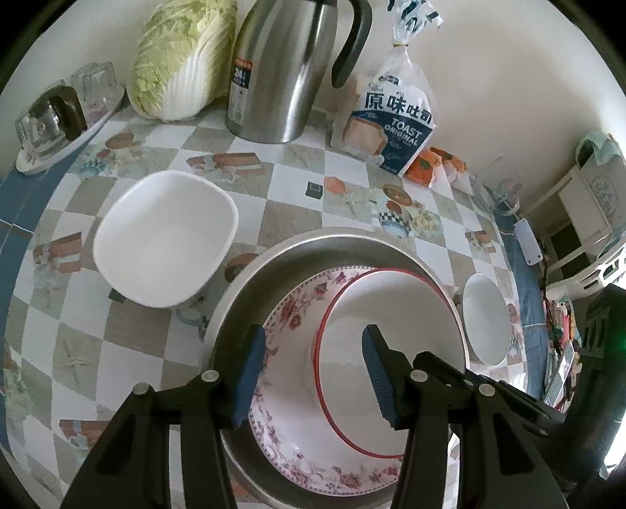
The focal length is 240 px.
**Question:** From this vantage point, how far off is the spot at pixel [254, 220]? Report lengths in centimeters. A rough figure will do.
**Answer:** 24 centimeters

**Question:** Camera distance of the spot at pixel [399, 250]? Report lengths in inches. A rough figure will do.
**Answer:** 8 inches

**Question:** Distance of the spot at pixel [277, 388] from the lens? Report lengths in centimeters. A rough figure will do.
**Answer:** 15 centimeters

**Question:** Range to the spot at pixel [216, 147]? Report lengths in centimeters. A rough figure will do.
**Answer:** 27 centimeters

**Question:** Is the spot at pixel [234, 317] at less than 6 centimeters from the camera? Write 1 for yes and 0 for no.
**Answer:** 0

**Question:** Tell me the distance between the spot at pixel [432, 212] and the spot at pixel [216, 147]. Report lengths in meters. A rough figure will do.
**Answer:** 0.34 meters

